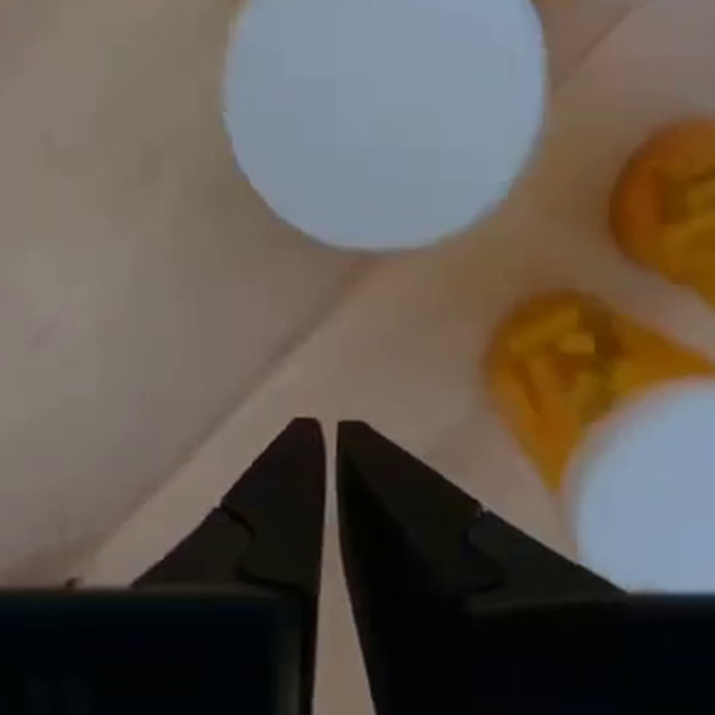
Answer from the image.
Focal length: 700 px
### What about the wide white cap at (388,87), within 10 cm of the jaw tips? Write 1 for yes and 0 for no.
1

